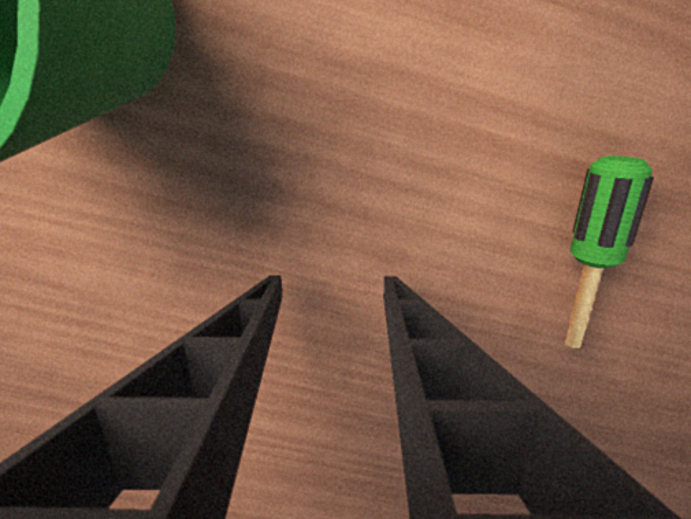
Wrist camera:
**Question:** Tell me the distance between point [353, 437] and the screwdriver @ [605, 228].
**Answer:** A string stretched from point [353, 437] to the screwdriver @ [605, 228] would measure 154 mm.

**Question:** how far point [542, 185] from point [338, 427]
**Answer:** Point [542, 185] and point [338, 427] sit about 152 mm from each other.

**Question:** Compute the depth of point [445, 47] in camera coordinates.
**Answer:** The distance between the camera and point [445, 47] comes out to 136 mm.

